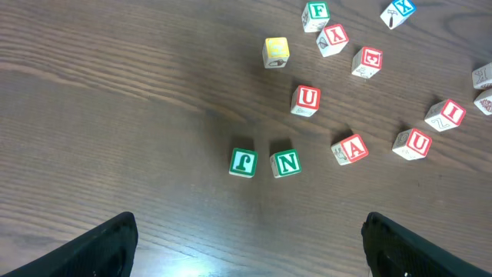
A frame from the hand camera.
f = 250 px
Q1. If every pixel's x is replaced by image width minus x, does the block seen at (444, 116) then sit to the right or left of the yellow-topped cube seen at (275, 52)?
a: left
b: right
A1. a

Q2. To place a cup beside the yellow-topped cube seen at (275, 52) on the side away from the block seen at (444, 116), should it go left or right of the yellow-topped cube seen at (275, 52) in the image?
a: left
b: right
A2. a

